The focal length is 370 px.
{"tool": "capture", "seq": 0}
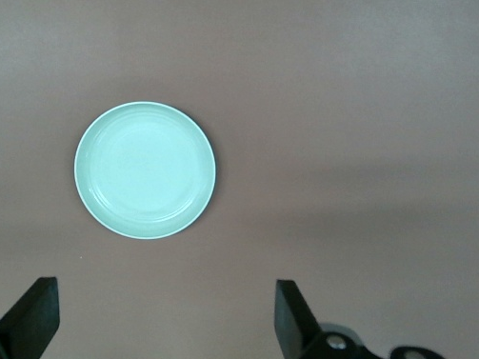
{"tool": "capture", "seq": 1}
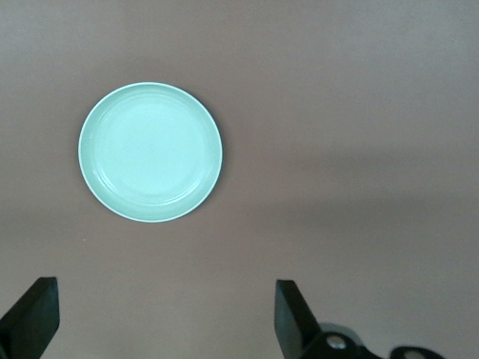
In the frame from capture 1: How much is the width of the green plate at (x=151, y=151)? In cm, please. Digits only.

20.0

